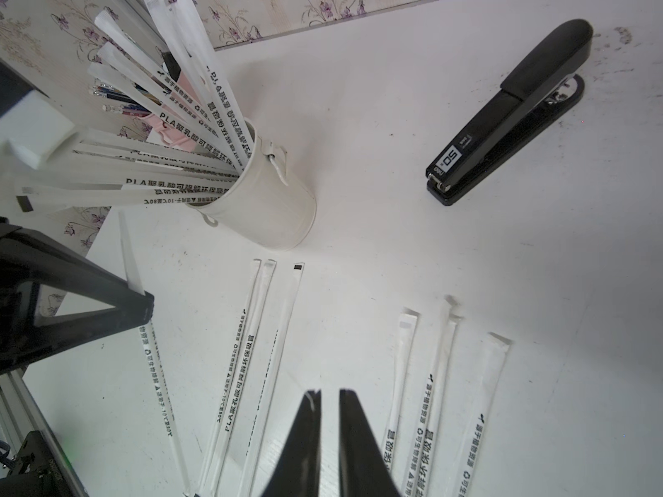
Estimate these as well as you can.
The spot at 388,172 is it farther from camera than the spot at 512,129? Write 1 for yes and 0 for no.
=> 1
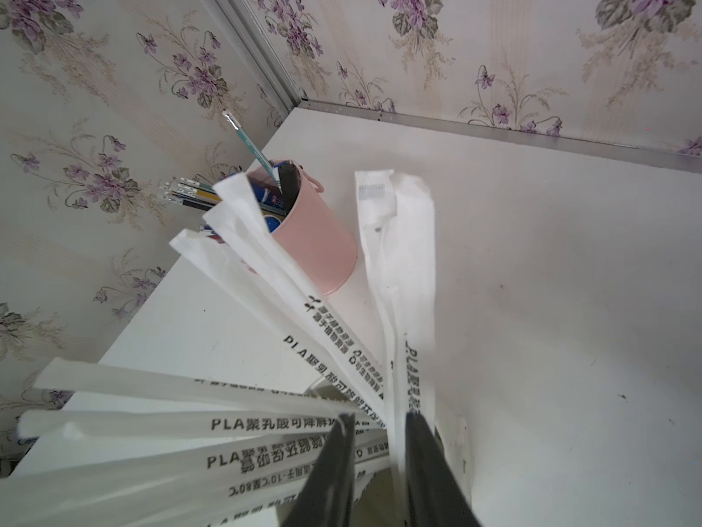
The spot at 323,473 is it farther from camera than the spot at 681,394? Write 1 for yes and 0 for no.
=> 0
